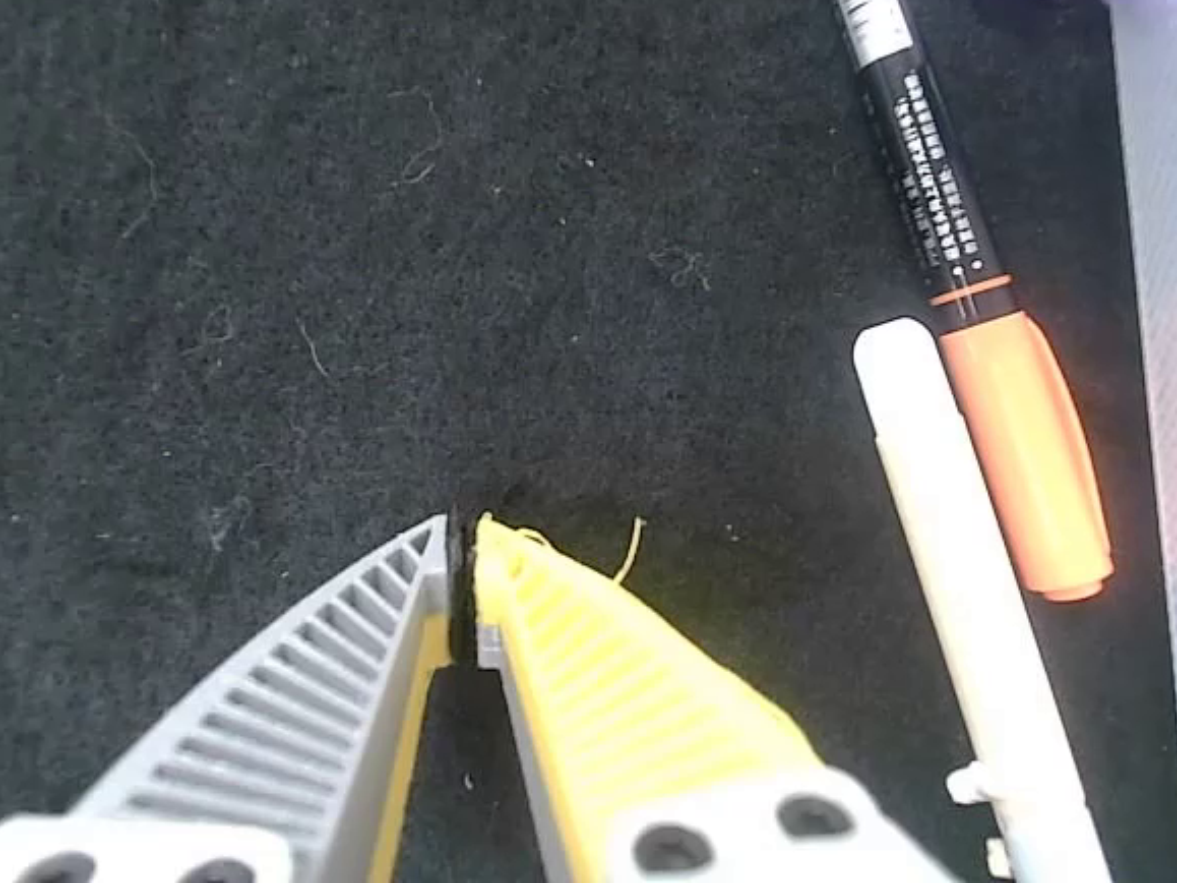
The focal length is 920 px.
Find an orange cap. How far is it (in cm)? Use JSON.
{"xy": [1013, 393], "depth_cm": 13.6}
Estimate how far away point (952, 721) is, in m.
0.14
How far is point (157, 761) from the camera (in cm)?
8.2
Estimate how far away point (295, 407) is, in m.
0.14
